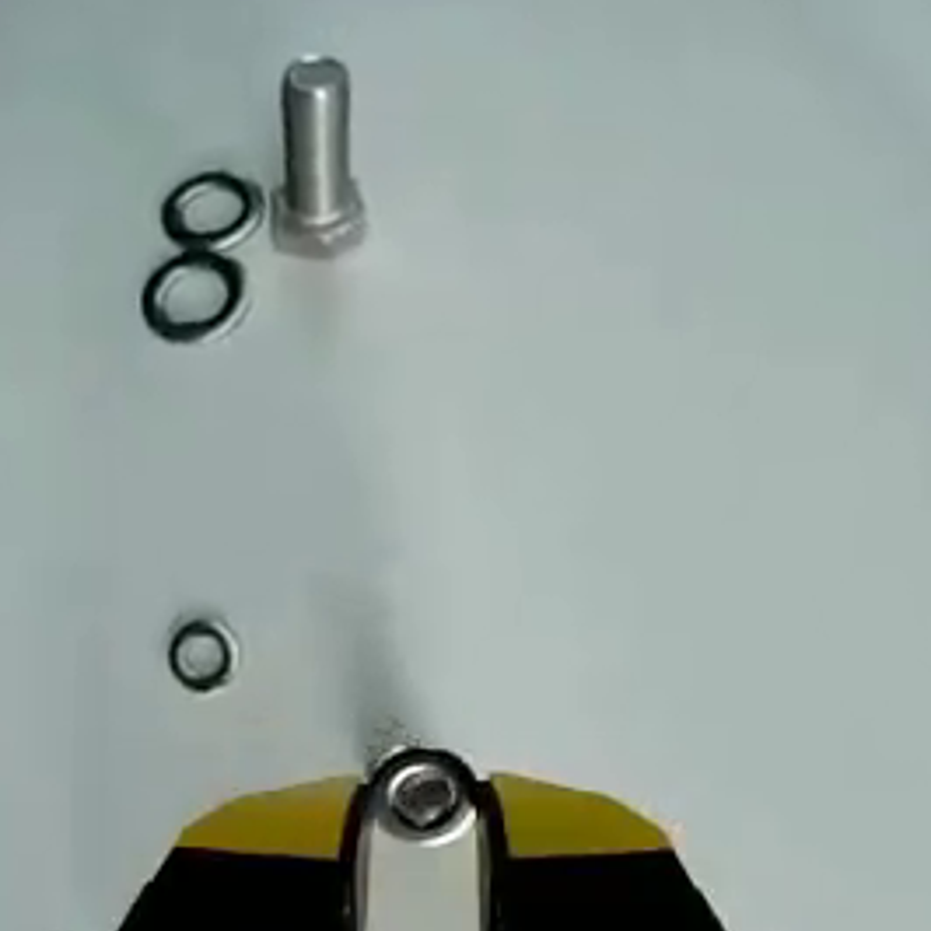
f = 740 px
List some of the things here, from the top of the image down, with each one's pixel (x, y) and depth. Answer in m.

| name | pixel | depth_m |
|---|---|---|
| silver metal bolt | [320, 211] | 0.227 |
| small metal washer | [425, 796] | 0.121 |
| silver metal bolt | [425, 803] | 0.121 |

